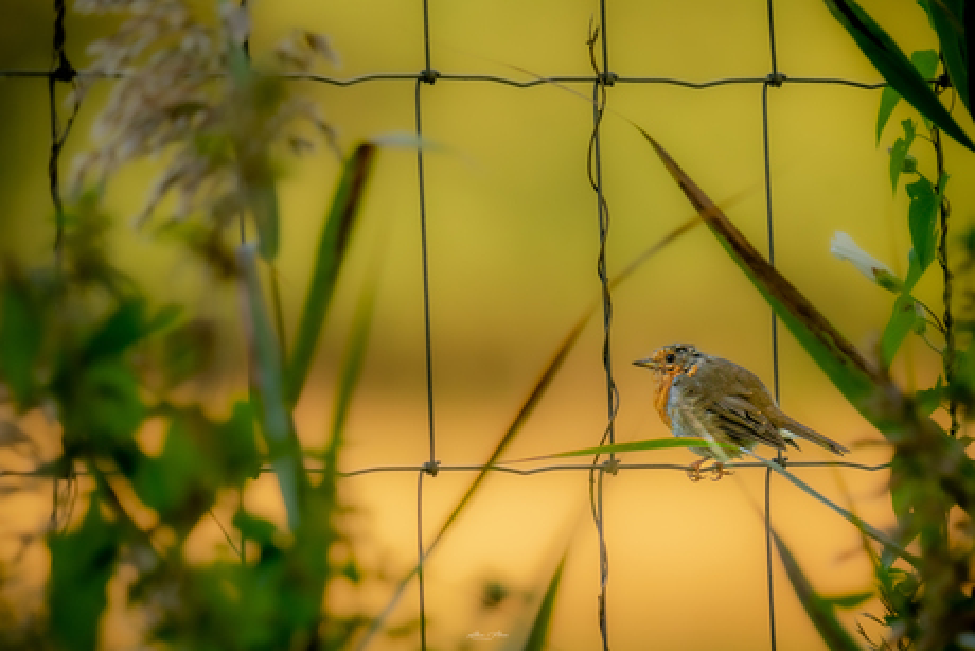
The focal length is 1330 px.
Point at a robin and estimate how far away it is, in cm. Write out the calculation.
Pixel: (721, 406)
Opposite edges: (636, 361), (842, 452)
Size in pixels = √((842 - 636)² + (452 - 361)²) = 225 px
Physical size ≈ 14.3 cm
Distance = focal length × physical size / size in pixels = 1330 × 14.3 / 225 = 84.5 cm
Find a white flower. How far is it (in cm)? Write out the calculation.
Pixel: (863, 261)
Opposite edges: (834, 238), (899, 289)
Size in pixels = √((899 - 834)² + (289 - 238)²) = 83 px
Physical size ≈ 4.3 cm
Distance = focal length × physical size / size in pixels = 1330 × 4.3 / 83 = 68.9 cm
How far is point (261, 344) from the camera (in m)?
0.494
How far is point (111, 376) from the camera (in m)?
0.496
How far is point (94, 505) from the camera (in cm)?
49.9
